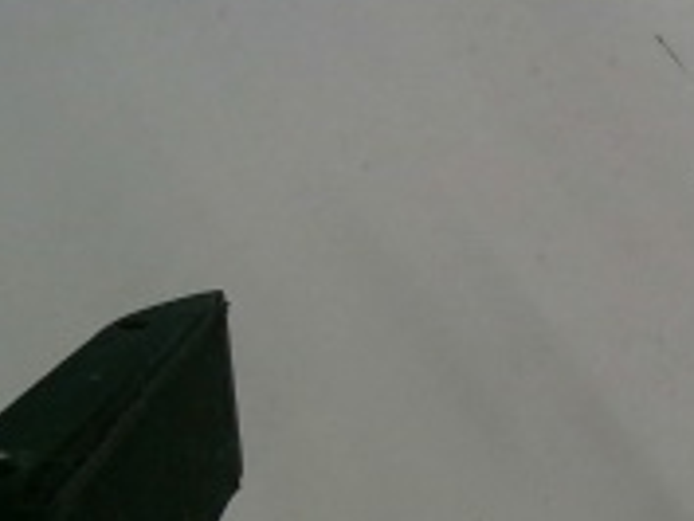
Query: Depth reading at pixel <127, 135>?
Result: 26.9 cm.
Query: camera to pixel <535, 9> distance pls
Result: 25.7 cm.
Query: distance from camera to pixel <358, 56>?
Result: 26.3 cm.
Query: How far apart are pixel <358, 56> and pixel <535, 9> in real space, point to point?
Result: 5.6 cm.
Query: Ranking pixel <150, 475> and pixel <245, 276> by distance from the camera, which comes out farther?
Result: Pixel <245, 276>.
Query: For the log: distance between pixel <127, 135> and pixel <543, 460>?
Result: 15.5 cm.
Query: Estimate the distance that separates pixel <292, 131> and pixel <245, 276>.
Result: 4.5 cm.
